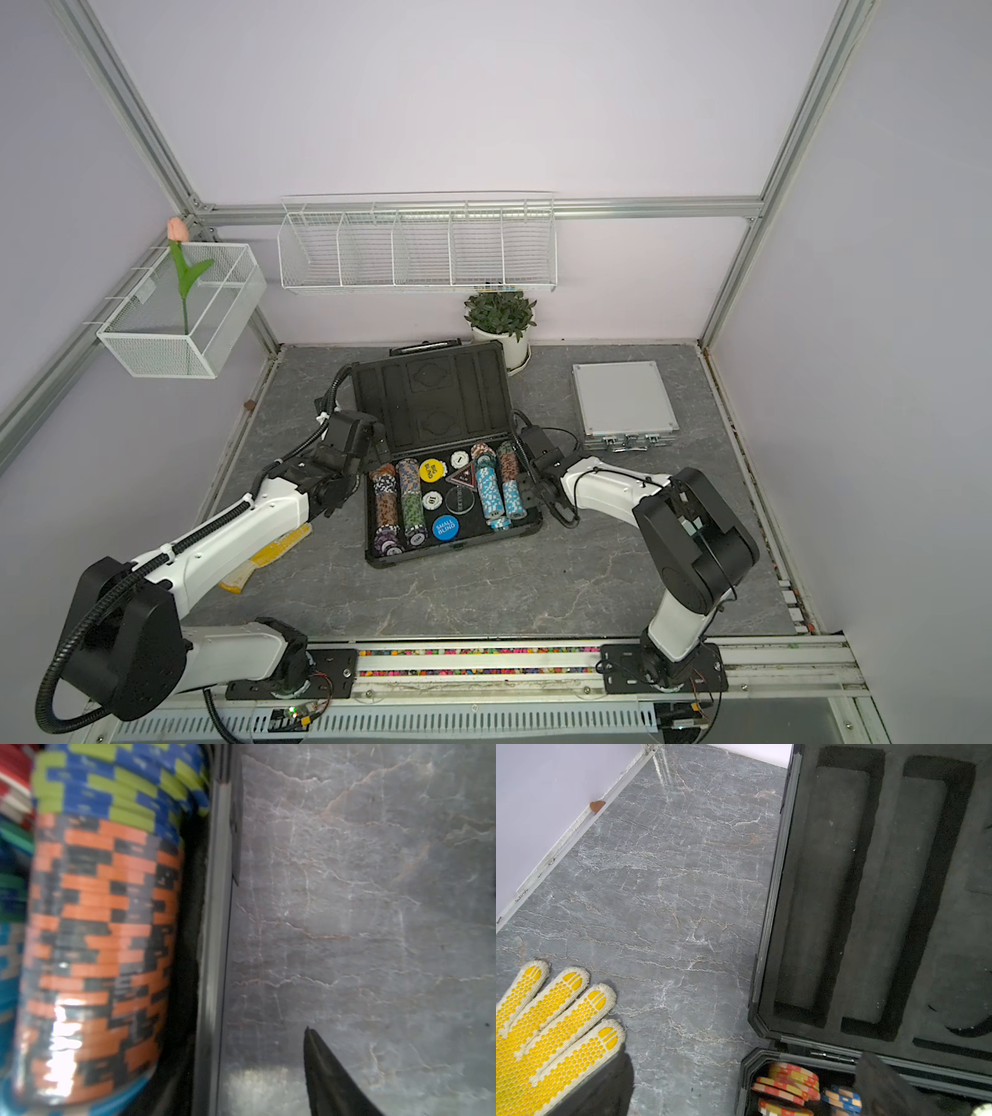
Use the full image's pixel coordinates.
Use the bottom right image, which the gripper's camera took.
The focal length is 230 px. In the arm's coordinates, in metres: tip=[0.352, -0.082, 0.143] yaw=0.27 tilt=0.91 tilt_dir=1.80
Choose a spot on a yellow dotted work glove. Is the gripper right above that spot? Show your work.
Yellow dotted work glove: at (500, 1055)
Where the gripper would land: (730, 1059)
Offset right in the picture ≈ -0.207 m
Offset up in the picture ≈ 0.003 m
Picture right, in the arm's axes = (cos(yaw), sin(yaw)) = (cos(0.27), sin(0.27)) = (0.964, 0.267)
Picture up, in the arm's axes = (-sin(yaw), cos(yaw)) = (-0.267, 0.964)
Move = offset right × picture right + offset up × picture up = -0.207 × (0.964, 0.267) + 0.003 × (-0.267, 0.964) = (-0.200, -0.052) m
Target = tip + move = (0.352, -0.082) + (-0.200, -0.052) = (0.152, -0.134) m
Distance to move = √((-0.200)² + (-0.052)²) = 0.207 m
Lined up (within 0.02 m)? 0.207 ≥ 0.02, so no
